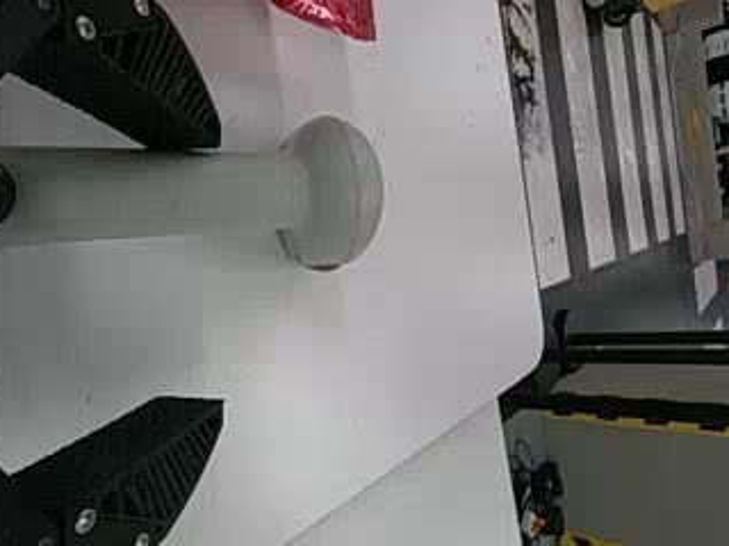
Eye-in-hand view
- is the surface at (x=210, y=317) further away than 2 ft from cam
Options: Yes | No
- No
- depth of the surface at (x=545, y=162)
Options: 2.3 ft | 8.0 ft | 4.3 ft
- 8.0 ft
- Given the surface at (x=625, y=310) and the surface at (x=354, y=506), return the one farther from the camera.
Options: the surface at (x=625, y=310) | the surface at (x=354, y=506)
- the surface at (x=625, y=310)
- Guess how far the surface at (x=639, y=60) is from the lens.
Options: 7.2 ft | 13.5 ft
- 13.5 ft
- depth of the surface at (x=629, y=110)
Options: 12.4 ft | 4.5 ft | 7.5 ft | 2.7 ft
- 12.4 ft
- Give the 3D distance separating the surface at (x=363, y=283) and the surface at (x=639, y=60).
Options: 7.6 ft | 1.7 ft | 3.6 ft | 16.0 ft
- 16.0 ft
